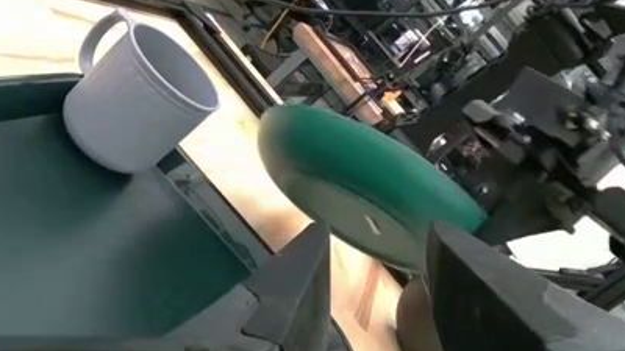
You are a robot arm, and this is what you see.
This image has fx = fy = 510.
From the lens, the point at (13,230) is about 0.305 meters away.
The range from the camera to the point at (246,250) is 0.472 meters.
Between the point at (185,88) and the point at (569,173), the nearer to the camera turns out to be the point at (569,173).
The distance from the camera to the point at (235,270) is 0.467 meters.
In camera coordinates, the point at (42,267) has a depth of 0.304 meters.
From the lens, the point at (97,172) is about 0.404 meters away.
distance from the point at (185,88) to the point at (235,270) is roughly 0.169 meters
